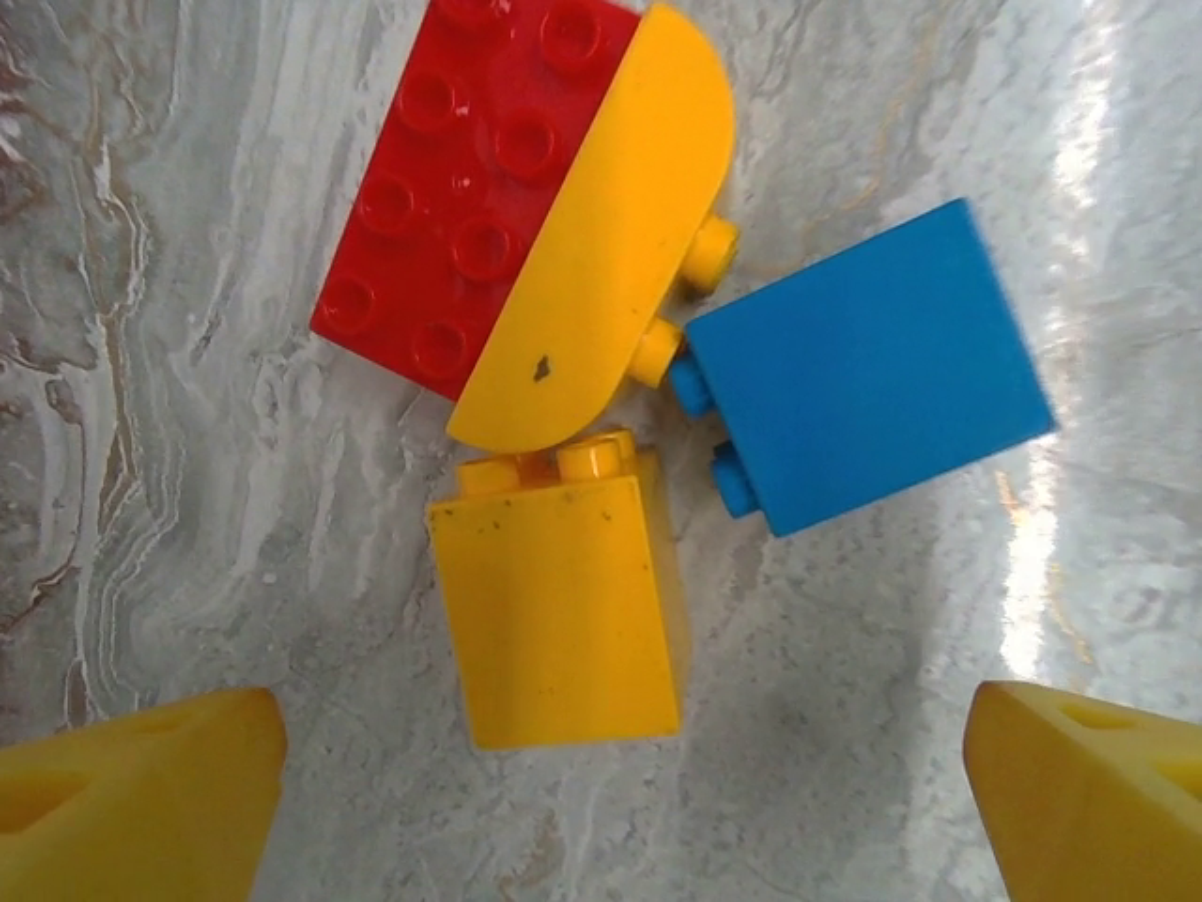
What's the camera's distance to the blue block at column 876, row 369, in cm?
The camera is 9.4 cm from the blue block at column 876, row 369.
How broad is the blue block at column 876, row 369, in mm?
38 mm, roughly.
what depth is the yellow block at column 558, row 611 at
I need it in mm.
I'd estimate 105 mm.
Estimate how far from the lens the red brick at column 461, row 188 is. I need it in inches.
4.3 in.
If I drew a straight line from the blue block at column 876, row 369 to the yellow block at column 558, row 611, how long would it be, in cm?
Close to 5.4 cm.
